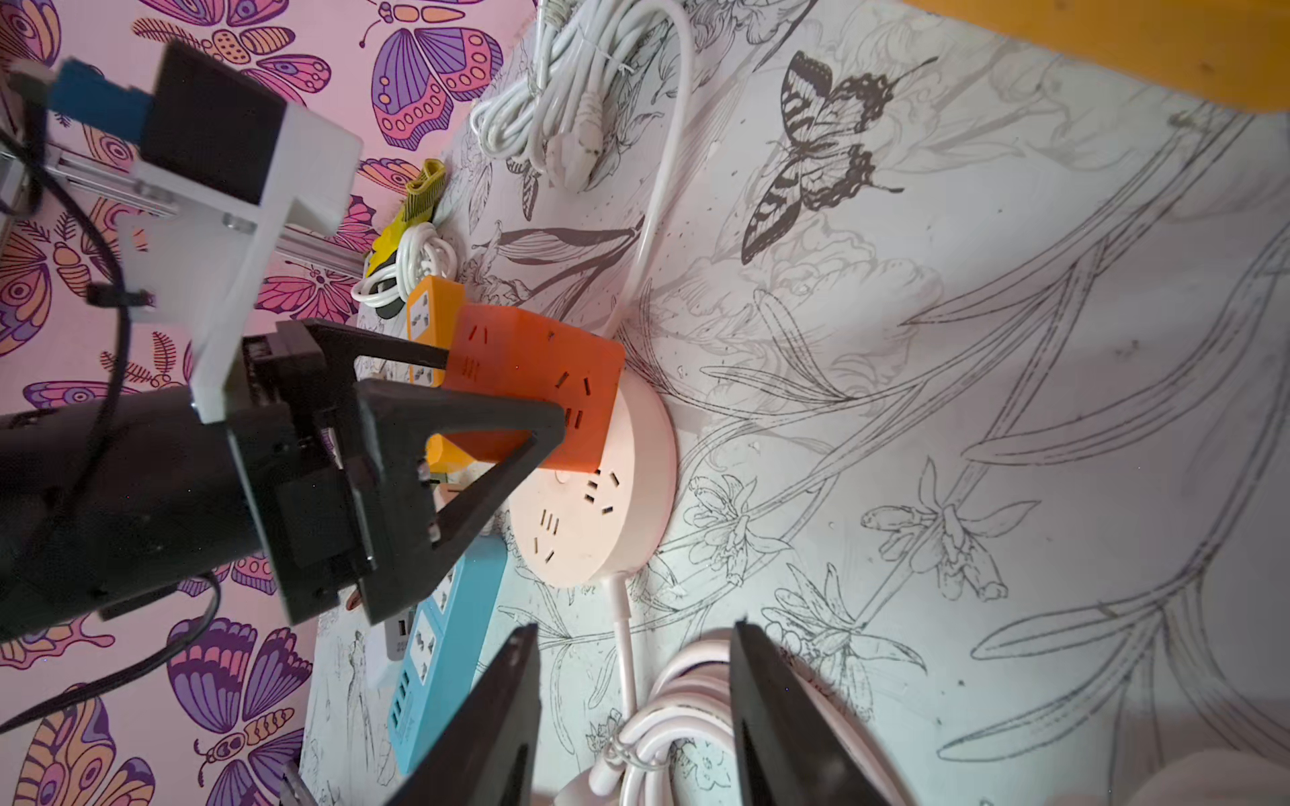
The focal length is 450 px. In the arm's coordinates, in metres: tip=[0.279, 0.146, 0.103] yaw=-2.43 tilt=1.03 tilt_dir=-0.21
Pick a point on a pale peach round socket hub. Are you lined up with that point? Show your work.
Pale peach round socket hub: pixel (588, 522)
Spot straight below the gripper: (829, 610)
Offset right in the image ≈ -0.098 m
Offset up in the image ≈ 0.029 m
Image right, in the arm's axes = (cos(yaw), sin(yaw)) = (cos(-2.43), sin(-2.43)) = (-0.757, -0.653)
Image up, in the arm's axes = (-sin(yaw), cos(yaw)) = (0.653, -0.757)
Move = offset right · image right + offset up · image up = -0.098 · (-0.757, -0.653) + 0.029 · (0.653, -0.757) = (0.093, 0.042) m
New position = tip + move = (0.279, 0.146) + (0.093, 0.042) = (0.372, 0.188) m
Length of the move = √(0.093² + 0.042²) = 0.102 m
Lined up (within 0.02 m)? 0.102 ≥ 0.02, so no
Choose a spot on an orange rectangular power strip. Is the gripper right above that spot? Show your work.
Orange rectangular power strip: pixel (517, 354)
Spot straight below the gripper: (829, 610)
Offset right in the image ≈ -0.076 m
Offset up in the image ≈ 0.087 m
Image right, in the arm's axes = (cos(yaw), sin(yaw)) = (cos(-2.43), sin(-2.43)) = (-0.757, -0.653)
Image up, in the arm's axes = (-sin(yaw), cos(yaw)) = (0.653, -0.757)
Move = offset right · image right + offset up · image up = -0.076 · (-0.757, -0.653) + 0.087 · (0.653, -0.757) = (0.114, -0.016) m
New position = tip + move = (0.279, 0.146) + (0.114, -0.016) = (0.393, 0.130) m
Length of the move = √(0.114² + (-0.016)²) = 0.115 m
Lined up (within 0.02 m)? 0.115 ≥ 0.02, so no
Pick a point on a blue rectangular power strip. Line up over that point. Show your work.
Blue rectangular power strip: pixel (445, 642)
Spot straight below the gripper: (829, 610)
Offset right in the image ≈ -0.250 m
Offset up in the image ≈ -0.040 m
Image right, in the arm's axes = (cos(yaw), sin(yaw)) = (cos(-2.43), sin(-2.43)) = (-0.757, -0.653)
Image up, in the arm's axes = (-sin(yaw), cos(yaw)) = (0.653, -0.757)
Move = offset right · image right + offset up · image up = -0.250 · (-0.757, -0.653) + (-0.040) · (0.653, -0.757) = (0.163, 0.194) m
New position = tip + move = (0.279, 0.146) + (0.163, 0.194) = (0.442, 0.340) m
Length of the move = √(0.163² + 0.194²) = 0.253 m
Already lined up (within 0.02 m)? 0.253 ≥ 0.02, so no
